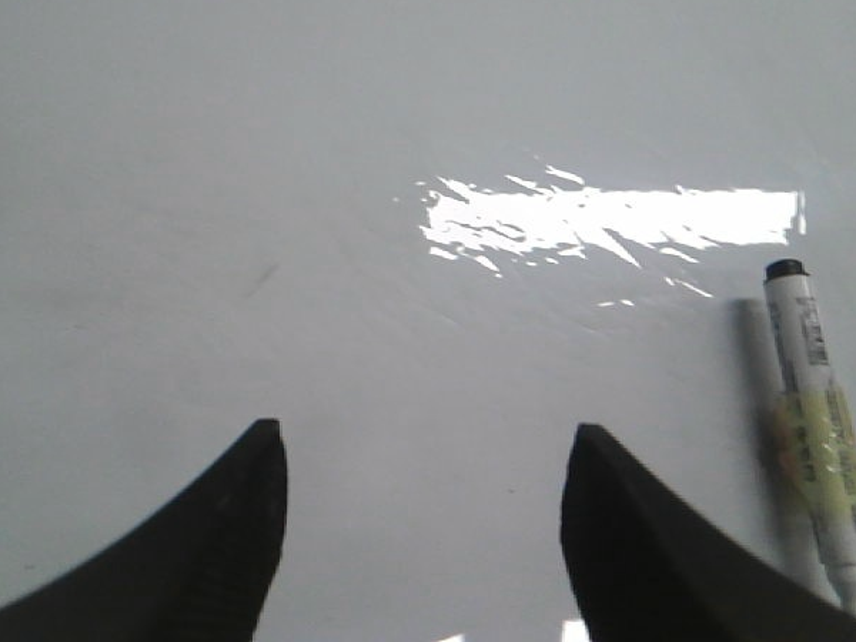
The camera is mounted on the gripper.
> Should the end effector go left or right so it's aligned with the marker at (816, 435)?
Right
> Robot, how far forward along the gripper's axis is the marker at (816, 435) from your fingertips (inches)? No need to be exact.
Roughly 4 inches
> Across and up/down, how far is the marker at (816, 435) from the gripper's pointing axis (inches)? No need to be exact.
5 inches right; 3 inches down
